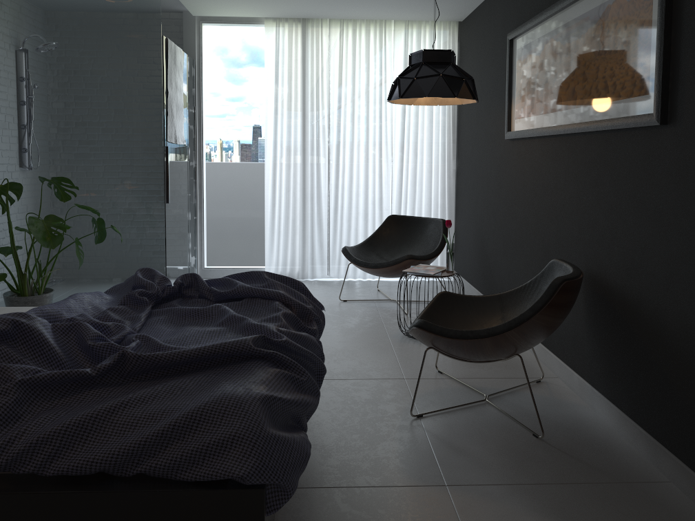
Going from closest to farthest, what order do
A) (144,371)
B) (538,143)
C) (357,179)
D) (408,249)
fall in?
(144,371), (538,143), (408,249), (357,179)

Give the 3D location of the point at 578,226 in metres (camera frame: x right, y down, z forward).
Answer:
(1.19, -0.18, 3.11)

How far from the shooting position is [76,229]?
15.3ft

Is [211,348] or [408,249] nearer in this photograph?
[211,348]

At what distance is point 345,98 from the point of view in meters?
5.67

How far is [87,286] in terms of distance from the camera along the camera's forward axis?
4.74m

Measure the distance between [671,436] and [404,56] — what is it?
4.20 m

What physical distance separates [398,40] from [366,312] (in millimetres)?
2643

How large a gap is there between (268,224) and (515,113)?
8.90ft

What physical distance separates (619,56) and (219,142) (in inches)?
159

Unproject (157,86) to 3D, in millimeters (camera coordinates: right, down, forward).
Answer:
(-1437, -1315, 4503)

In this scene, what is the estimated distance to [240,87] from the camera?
574cm

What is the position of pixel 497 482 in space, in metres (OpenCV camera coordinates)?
(0.56, 0.82, 2.34)

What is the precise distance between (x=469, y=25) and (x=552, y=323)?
11.5ft

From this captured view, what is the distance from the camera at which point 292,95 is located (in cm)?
566

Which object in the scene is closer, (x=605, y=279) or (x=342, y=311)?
(x=605, y=279)

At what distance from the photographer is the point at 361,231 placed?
593 cm

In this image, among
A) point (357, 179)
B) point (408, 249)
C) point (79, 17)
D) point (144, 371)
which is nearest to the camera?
point (144, 371)

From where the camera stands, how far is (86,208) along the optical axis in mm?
4503

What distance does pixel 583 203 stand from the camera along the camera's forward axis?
305 cm

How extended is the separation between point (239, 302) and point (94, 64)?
286cm

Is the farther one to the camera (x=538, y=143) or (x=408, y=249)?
(x=408, y=249)

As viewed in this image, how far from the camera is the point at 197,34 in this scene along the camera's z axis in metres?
5.58
